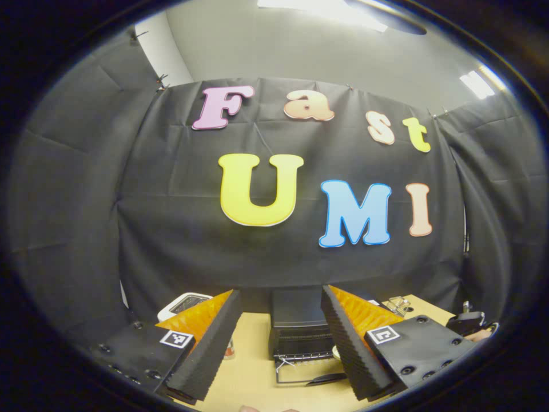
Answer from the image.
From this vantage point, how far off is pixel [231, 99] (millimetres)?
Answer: 822
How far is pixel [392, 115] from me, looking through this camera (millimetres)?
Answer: 814
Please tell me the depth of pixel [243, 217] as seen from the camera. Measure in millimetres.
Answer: 715
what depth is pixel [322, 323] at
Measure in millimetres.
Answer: 358
